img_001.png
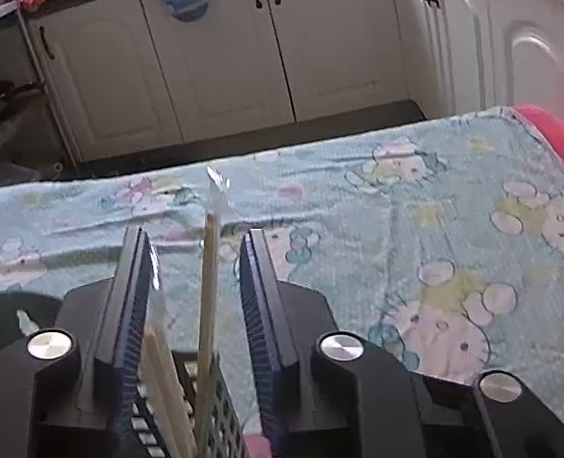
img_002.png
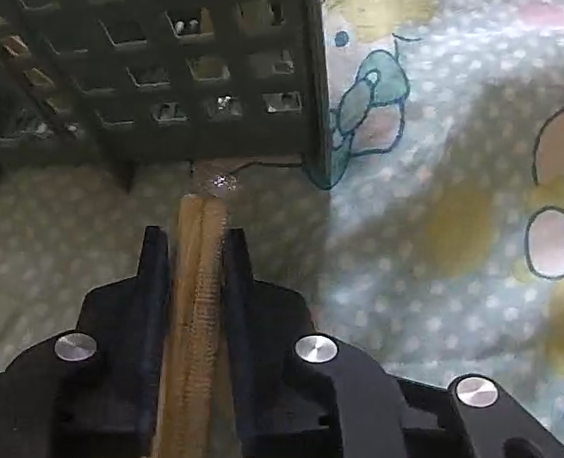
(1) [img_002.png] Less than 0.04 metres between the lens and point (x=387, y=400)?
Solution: No.
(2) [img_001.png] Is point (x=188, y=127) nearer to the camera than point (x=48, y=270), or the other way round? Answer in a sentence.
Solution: Of point (x=48, y=270) and point (x=188, y=127), nearest the camera position is point (x=48, y=270).
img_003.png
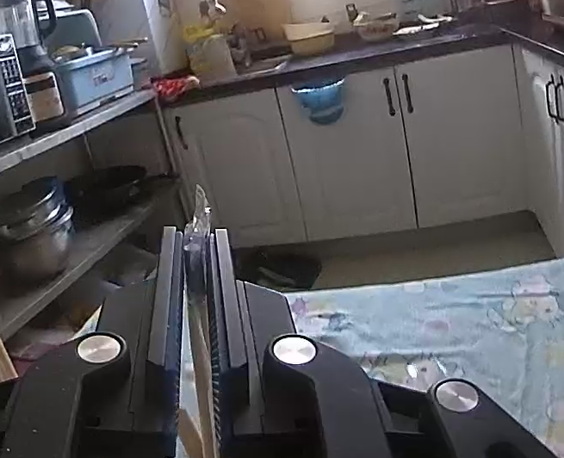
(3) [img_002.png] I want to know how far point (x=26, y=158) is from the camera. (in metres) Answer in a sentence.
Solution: The camera sees point (x=26, y=158) at a depth of 0.148 metres.
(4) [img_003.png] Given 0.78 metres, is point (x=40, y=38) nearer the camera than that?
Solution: No.
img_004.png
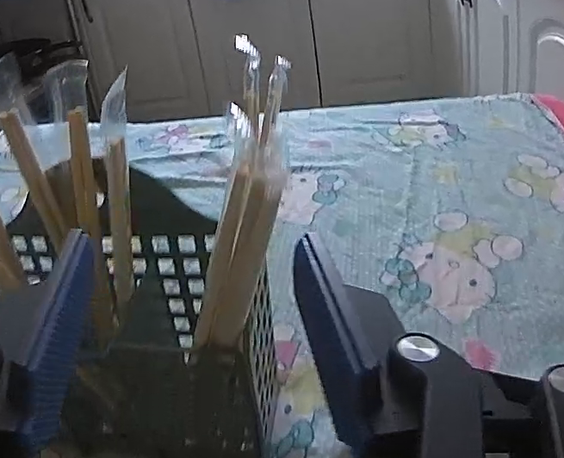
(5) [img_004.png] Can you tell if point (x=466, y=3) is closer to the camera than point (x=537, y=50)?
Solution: No.
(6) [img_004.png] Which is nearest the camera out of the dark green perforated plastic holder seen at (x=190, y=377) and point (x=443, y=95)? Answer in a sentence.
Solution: Of the dark green perforated plastic holder seen at (x=190, y=377) and point (x=443, y=95), the shallower in depth is the dark green perforated plastic holder seen at (x=190, y=377).
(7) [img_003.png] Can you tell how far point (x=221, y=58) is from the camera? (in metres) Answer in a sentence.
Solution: In camera coordinates, point (x=221, y=58) has a depth of 2.038 metres.
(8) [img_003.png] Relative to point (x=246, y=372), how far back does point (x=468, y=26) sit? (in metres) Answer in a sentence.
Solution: The difference in camera distance, point (x=468, y=26) minus point (x=246, y=372), is 1.610 metres.
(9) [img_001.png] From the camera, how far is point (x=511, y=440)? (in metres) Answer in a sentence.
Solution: From where the picture was taken, point (x=511, y=440) is about 0.067 metres away.
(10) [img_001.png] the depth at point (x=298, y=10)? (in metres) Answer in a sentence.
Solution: From where the picture was taken, point (x=298, y=10) is about 1.595 metres away.
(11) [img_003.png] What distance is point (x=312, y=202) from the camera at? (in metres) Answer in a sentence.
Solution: Point (x=312, y=202) has a depth from the camera of 1.903 metres.
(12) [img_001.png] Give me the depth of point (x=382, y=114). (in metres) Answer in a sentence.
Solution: The range from the camera to point (x=382, y=114) is 1.790 metres.
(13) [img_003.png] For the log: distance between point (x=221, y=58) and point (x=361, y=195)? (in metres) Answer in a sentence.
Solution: Measured point to point, point (x=221, y=58) and point (x=361, y=195) are 0.793 metres apart.
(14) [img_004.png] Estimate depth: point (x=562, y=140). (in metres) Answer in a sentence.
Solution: The range from the camera to point (x=562, y=140) is 0.520 metres.
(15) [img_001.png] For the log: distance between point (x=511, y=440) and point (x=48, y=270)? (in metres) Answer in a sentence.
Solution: The 3D distance between point (x=511, y=440) and point (x=48, y=270) comes to 0.524 metres.
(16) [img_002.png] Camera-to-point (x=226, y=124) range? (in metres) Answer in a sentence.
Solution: Measured from the camera, point (x=226, y=124) is 0.129 metres away.
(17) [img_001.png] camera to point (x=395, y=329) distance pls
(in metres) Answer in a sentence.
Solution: The distance from the camera to point (x=395, y=329) is 0.375 metres.
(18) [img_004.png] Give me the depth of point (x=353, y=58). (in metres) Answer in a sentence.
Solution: Point (x=353, y=58) appears at a camera distance of 1.742 metres.
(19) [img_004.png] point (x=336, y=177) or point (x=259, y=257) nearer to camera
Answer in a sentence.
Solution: Of point (x=336, y=177) and point (x=259, y=257), the camera is closer to point (x=259, y=257).
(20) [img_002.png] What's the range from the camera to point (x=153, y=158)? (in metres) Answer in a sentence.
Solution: Point (x=153, y=158) sits 0.145 metres from the camera.
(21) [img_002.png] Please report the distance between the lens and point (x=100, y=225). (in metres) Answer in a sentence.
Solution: From where the picture was taken, point (x=100, y=225) is about 0.142 metres away.
